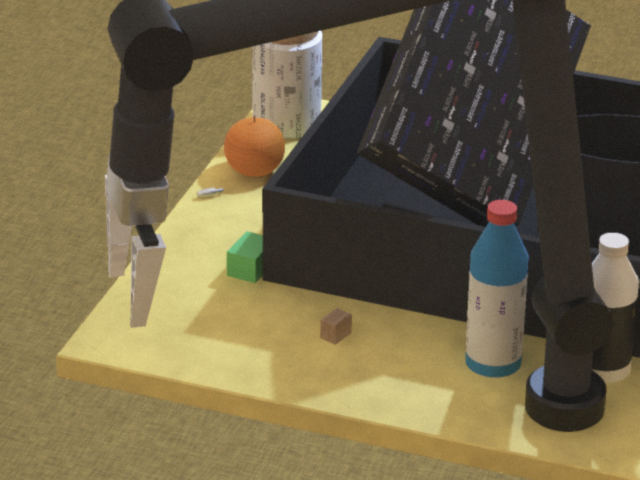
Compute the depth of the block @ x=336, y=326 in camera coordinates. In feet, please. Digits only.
8.5
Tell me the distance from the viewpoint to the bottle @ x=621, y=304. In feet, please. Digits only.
8.2
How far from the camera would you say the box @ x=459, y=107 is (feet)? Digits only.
8.7
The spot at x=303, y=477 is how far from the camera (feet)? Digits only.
12.5
